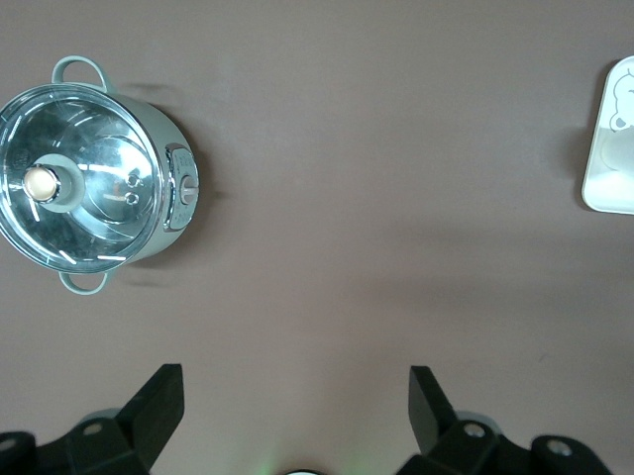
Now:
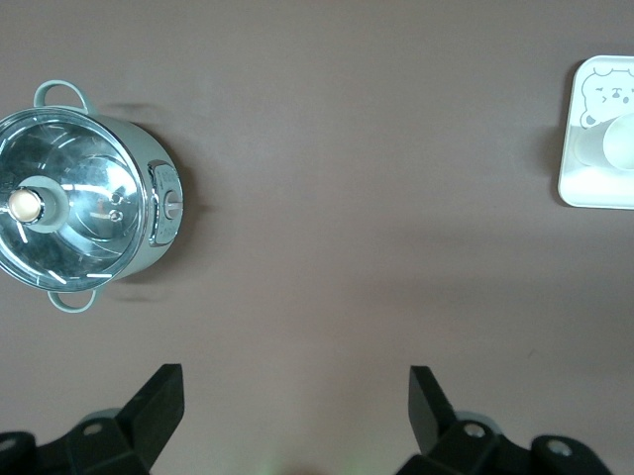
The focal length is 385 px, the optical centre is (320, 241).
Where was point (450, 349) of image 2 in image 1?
[460, 350]
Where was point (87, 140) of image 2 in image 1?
[104, 119]
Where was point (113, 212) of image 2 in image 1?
[129, 194]
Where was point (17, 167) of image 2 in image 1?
[32, 144]
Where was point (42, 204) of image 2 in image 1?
[58, 183]
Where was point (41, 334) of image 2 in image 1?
[49, 314]
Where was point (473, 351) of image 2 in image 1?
[483, 353]
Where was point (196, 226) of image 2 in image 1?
[210, 212]
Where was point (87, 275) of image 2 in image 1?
[99, 257]
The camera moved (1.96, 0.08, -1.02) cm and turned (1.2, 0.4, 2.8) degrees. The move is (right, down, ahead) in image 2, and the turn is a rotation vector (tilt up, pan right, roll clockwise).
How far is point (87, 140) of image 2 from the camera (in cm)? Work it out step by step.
In image 1: (104, 119)
Lens distortion: small
Without the rotation = (104, 119) rotated by (-1.2, -0.4, -2.8) degrees = (96, 138)
Parallax in x = 96 - 87 = 9 px, too small to triangulate
Depth by eye ≈ 52.6 cm
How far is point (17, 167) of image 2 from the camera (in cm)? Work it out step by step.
In image 1: (32, 144)
Lens distortion: small
Without the rotation = (32, 144) rotated by (-1.2, -0.4, -2.8) degrees = (25, 166)
Parallax in x = 25 - 17 = 8 px, too small to triangulate
Depth by eye ≈ 51.4 cm
